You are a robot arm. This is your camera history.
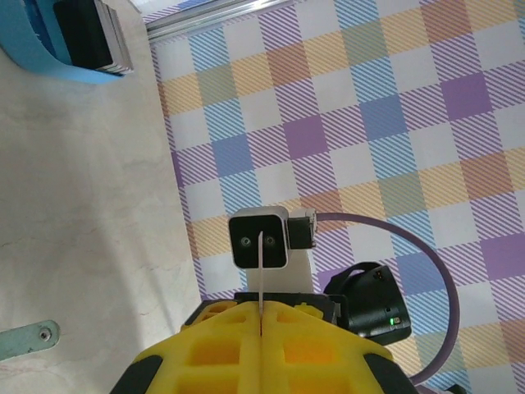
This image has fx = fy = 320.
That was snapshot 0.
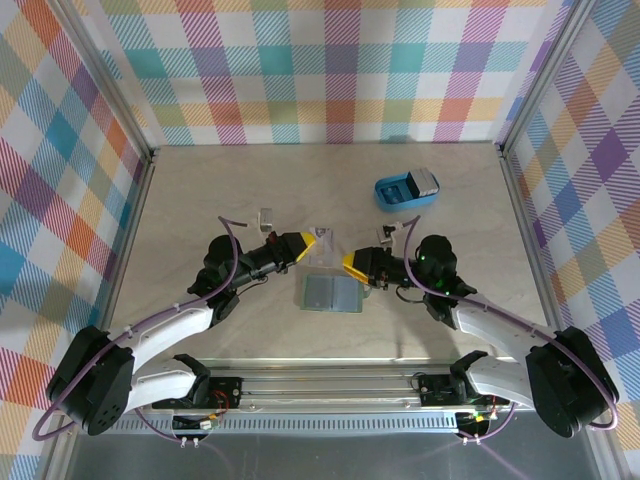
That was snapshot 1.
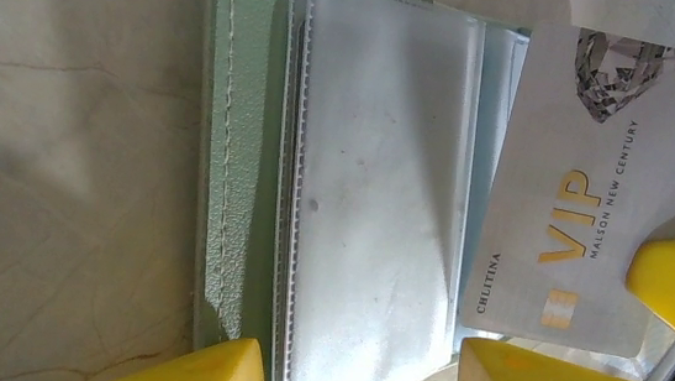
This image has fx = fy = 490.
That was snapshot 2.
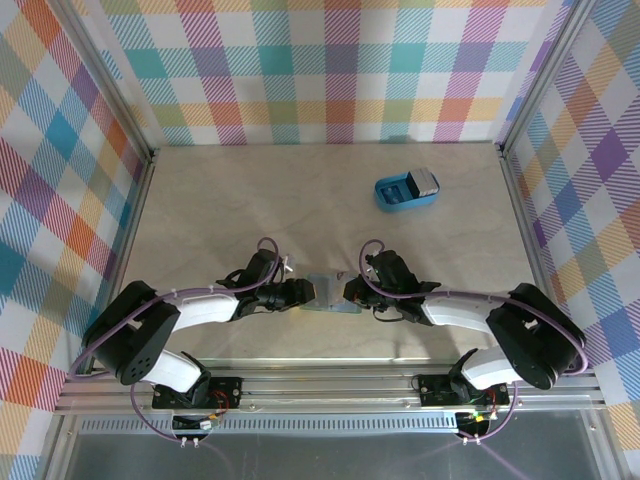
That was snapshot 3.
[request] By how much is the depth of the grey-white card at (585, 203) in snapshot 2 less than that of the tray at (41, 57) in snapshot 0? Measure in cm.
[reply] 20.2 cm.
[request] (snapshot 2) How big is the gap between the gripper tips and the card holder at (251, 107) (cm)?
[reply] 5.3 cm.
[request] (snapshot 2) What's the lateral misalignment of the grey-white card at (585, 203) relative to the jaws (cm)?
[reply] 6.2 cm right.
